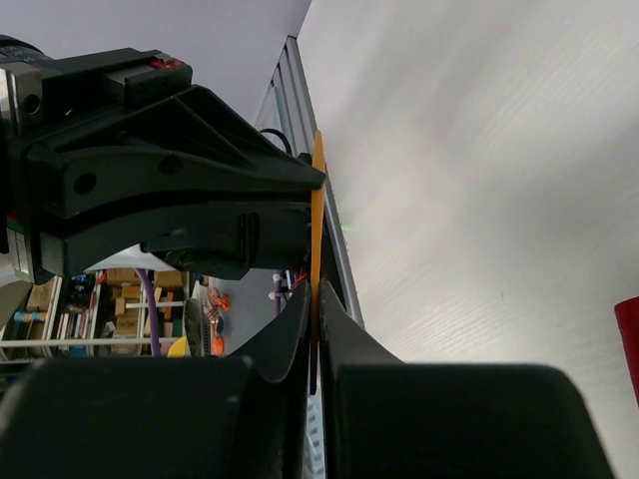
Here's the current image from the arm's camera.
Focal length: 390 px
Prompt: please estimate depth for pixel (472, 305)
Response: Approximately 0.209 meters.

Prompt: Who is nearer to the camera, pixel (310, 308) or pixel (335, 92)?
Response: It's pixel (310, 308).

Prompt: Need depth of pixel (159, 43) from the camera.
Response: 0.518 meters or so.

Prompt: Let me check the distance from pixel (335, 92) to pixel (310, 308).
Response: Around 0.322 meters, point to point.

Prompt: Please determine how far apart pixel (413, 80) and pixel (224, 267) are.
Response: It comes to 0.211 meters.

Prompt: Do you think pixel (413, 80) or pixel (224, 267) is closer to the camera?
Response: Pixel (413, 80) is closer.

